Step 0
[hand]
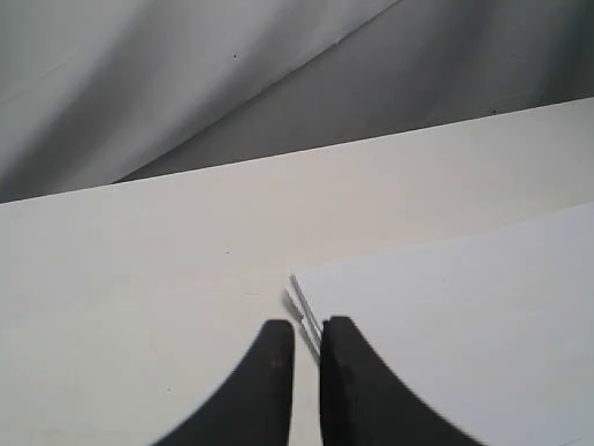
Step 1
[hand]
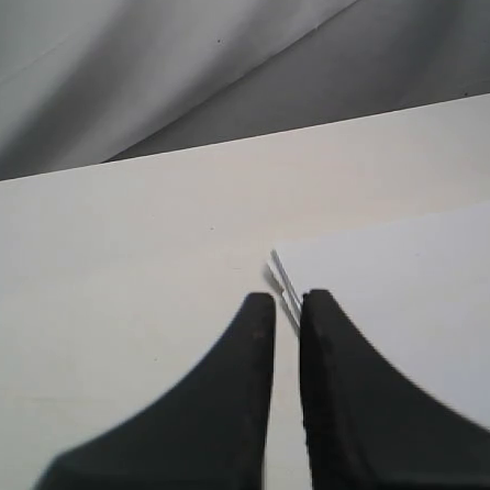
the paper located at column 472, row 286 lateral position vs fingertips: Right 14.5 cm
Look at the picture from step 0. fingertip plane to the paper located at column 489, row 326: 26.0 cm
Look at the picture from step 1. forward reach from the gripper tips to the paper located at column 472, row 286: 27.3 cm
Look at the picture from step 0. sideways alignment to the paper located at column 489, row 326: Right 13.3 cm
